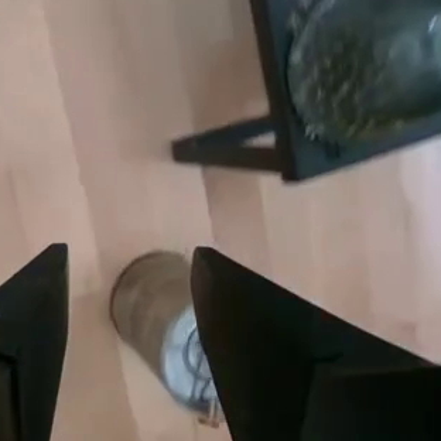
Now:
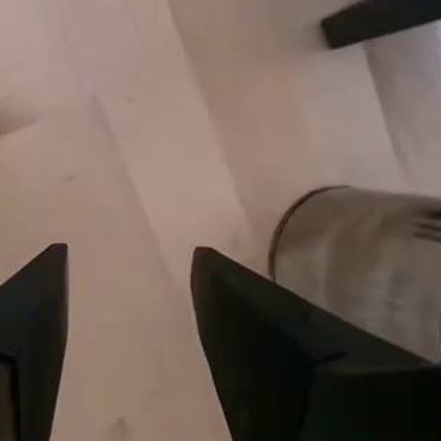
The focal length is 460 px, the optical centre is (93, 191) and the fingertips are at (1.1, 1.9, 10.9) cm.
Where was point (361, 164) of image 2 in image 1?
[186, 241]
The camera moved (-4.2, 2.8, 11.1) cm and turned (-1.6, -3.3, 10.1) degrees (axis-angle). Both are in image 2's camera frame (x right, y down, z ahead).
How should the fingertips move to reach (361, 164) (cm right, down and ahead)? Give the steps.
Same point in image 1: (186, 241)
Lens distortion: small
With the camera's turn undone = (186, 241) rotated by (1.6, 3.3, -10.1) degrees = (220, 209)
Shift in x = 220 - 361 = -141 px
Pixels from centre = 220 - 93 = 127 px
Depth = (focal length * move right - pixels from centre * move ahead) / shift = (460 * (-4.2) - 127 * 11.1) / (-141) = (-1932 - 1409.7) / (-141) = -3341.7 / (-141) = 23.7 cm
Right of the camera = (x - centre x) * depth / focal length = (361 - 93) * 23.7 / 460 = 13.8 cm
Down from the camera = (y - centre y) * depth / focal length = (164 - 191) * 23.7 / 460 = -1.4 cm
From the fingertips = (right, down, depth) - fingertips = (13.8, -1.4, 23.7) - (1.1, 1.9, 10.9) = (12.7, -3.3, 12.8) cm
If I closed now, would that point be between the fingertips? no
